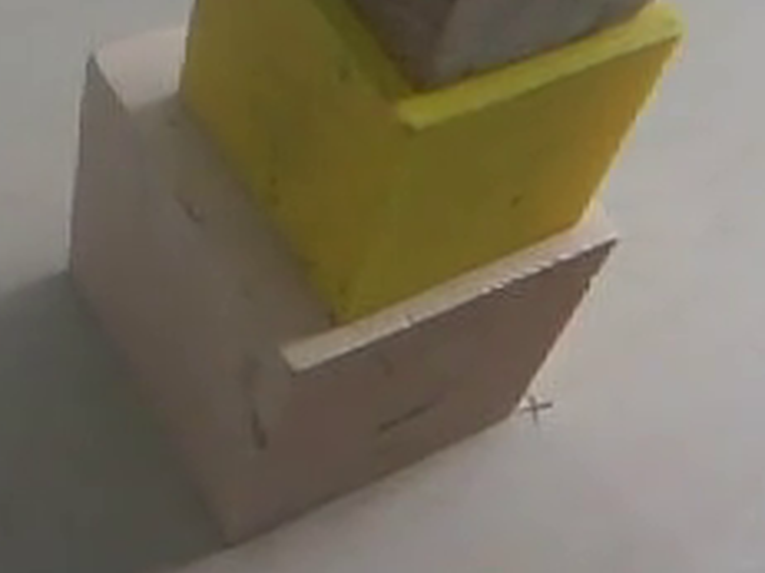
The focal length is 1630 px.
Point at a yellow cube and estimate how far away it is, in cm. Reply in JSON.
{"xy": [395, 187], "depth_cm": 26.8}
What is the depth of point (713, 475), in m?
0.411
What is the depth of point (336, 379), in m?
0.309
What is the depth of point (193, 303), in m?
0.321
